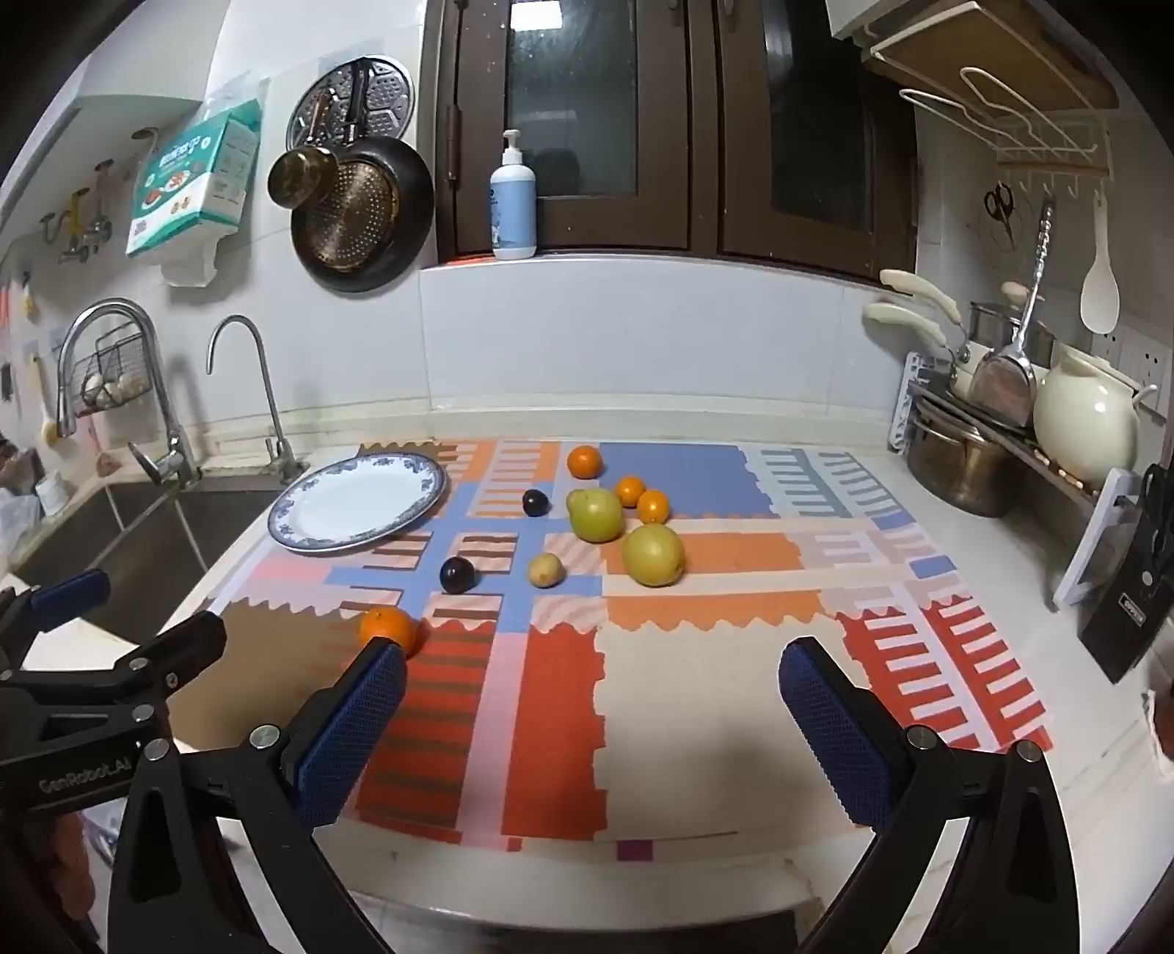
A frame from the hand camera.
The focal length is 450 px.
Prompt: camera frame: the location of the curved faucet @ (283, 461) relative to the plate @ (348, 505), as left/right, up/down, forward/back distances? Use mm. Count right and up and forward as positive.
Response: [-170, 63, 79]

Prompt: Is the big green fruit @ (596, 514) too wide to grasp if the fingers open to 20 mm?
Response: yes

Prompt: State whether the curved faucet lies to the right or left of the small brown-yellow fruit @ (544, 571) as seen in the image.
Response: left

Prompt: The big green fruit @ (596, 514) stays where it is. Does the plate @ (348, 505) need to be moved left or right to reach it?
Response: right

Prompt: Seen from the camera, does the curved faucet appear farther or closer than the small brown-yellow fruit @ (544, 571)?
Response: farther

